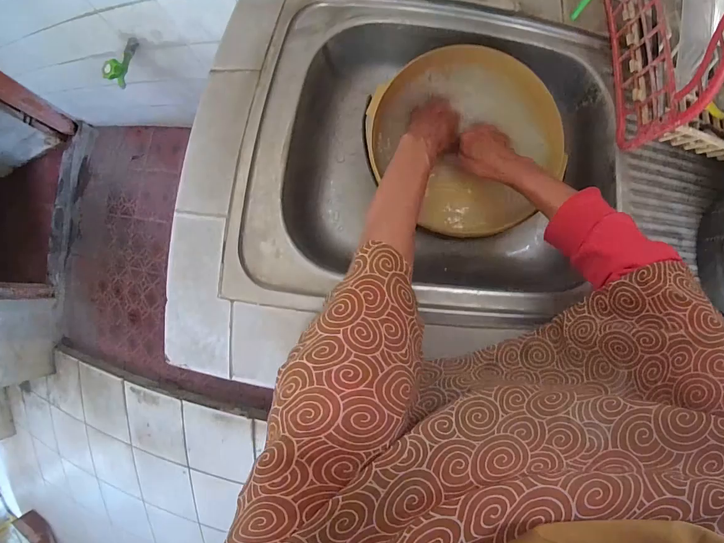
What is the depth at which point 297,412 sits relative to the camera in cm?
22.1

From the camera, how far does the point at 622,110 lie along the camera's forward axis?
39.8 cm

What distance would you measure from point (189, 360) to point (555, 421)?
420 millimetres

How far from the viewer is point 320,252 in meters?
0.546

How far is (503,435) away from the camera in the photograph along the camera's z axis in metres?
0.231

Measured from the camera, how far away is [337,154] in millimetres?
565

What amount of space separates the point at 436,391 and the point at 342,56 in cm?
48.5

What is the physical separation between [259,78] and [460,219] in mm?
330

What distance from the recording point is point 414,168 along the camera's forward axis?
1.300 ft

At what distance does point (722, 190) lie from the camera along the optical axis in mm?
392

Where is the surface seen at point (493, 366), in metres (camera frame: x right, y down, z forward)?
(0.132, 0.102, 0.372)

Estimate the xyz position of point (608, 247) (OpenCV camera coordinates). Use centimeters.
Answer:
(22.2, -1.8, 29.3)

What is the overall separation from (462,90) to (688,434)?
1.619 feet

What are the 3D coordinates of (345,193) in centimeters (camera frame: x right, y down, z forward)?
(-2.7, -11.8, 57.6)

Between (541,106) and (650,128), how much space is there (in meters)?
0.158

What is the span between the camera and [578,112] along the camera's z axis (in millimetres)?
502

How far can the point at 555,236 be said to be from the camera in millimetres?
354

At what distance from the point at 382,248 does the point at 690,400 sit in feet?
0.874
